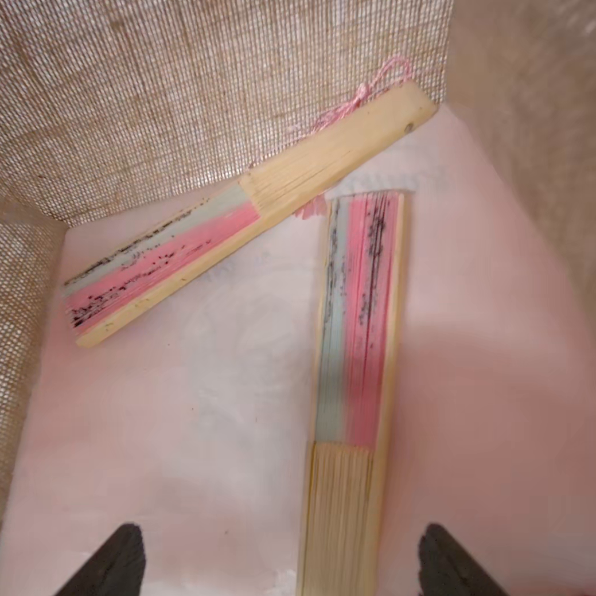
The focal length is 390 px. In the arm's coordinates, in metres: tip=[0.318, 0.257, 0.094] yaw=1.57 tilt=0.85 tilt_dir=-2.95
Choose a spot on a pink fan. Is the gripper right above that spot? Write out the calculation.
Pink fan: pixel (355, 368)
Spot straight below the gripper: (312, 530)
Offset right in the image ≈ 0.020 m
Offset up in the image ≈ 0.057 m
Image right, in the arm's axes = (cos(yaw), sin(yaw)) = (cos(1.57), sin(1.57)) = (0.001, 1.000)
Image up, in the arm's axes = (-sin(yaw), cos(yaw)) = (-1.000, 0.001)
Move = offset right * image right + offset up * image up = 0.020 * (0.001, 1.000) + 0.057 * (-1.000, 0.001) = (-0.057, 0.020) m
Goal = tip + move = (0.318, 0.257) + (-0.057, 0.020) = (0.261, 0.277) m
Length of the move = sqrt((-0.057)^2 + 0.020^2) = 0.060 m
Lined up (within 0.02 m)? 0.060 >= 0.02, so no
